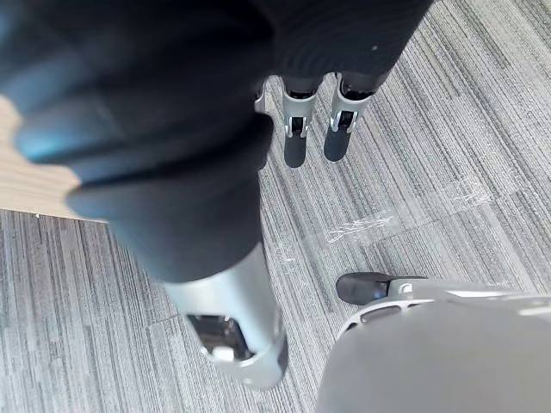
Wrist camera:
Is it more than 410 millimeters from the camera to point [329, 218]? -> yes
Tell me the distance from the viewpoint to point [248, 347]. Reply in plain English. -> The depth of point [248, 347] is 8 centimeters.
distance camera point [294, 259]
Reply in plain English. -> Relative to the camera, point [294, 259] sits at a depth of 60 centimeters.
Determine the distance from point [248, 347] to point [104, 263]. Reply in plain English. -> Measured point to point, point [248, 347] and point [104, 263] are 90 centimeters apart.
